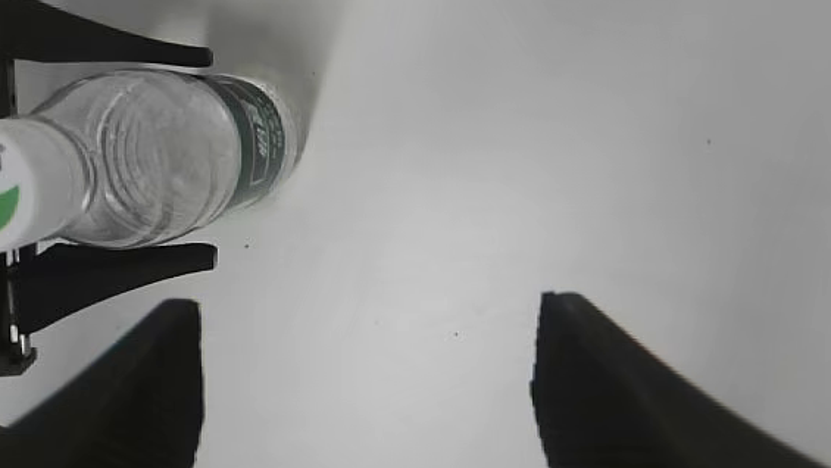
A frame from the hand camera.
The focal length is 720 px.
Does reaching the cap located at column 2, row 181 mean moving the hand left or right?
left
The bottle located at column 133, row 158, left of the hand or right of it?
left
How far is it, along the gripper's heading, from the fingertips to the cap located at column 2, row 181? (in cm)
5.8 cm
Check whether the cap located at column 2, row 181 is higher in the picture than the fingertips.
yes
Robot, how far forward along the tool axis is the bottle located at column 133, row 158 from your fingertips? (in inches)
3.8 in
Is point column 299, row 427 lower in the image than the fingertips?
yes
